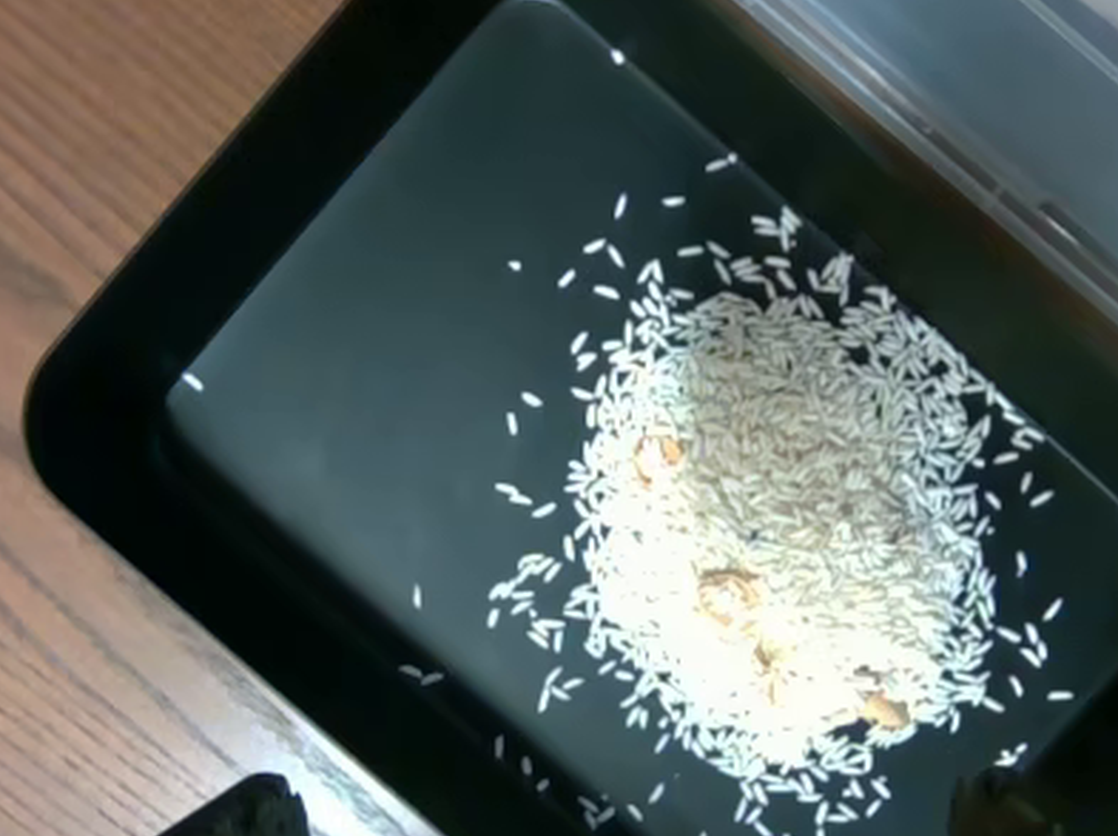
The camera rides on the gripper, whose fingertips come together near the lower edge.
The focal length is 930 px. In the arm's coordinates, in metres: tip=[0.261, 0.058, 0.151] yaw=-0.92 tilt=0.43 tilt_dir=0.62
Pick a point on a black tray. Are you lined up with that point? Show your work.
Black tray: pixel (283, 479)
Going straight down, the gripper lands at: (607, 604)
Error right in the image ≈ -0.089 m
Error up in the image ≈ 0.033 m
Image right, in the arm's axes = (cos(yaw), sin(yaw)) = (cos(-0.92), sin(-0.92)) = (0.606, -0.796)
Image up, in the arm's axes = (-sin(yaw), cos(yaw)) = (0.796, 0.606)
Move = error right * image right + error up * image up = -0.089 * (0.606, -0.796) + 0.033 * (0.796, 0.606) = (-0.028, 0.091) m
Goal = tip + move = (0.261, 0.058) + (-0.028, 0.091) = (0.233, 0.149) m
Length of the move = sqrt((-0.028)^2 + 0.091^2) = 0.095 m
Lined up (within 0.02 m)? 0.095 >= 0.02, so no
